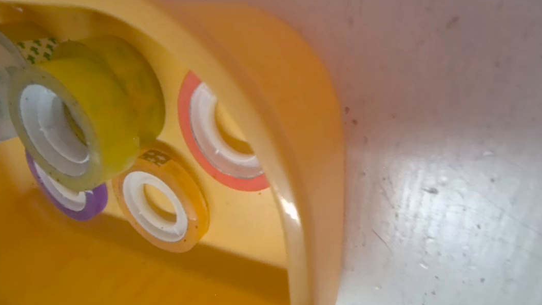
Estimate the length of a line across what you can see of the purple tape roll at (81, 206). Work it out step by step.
Physical size ≈ 5.0 cm
Edges: (34, 178), (105, 208)
Apparent size = √((105 - 34)² + (208 - 178)²) = 77 px
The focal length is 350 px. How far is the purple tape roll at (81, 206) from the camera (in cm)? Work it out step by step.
Distance = focal length × physical size / apparent size = 350 × 5.0 / 77 = 22.7 cm
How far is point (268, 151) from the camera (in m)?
0.07
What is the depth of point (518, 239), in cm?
12.2
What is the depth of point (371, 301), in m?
0.16
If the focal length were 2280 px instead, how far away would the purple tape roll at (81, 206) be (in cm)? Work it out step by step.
Distance = focal length × physical size / apparent size = 2280 × 5.0 / 77 = 148.1 cm
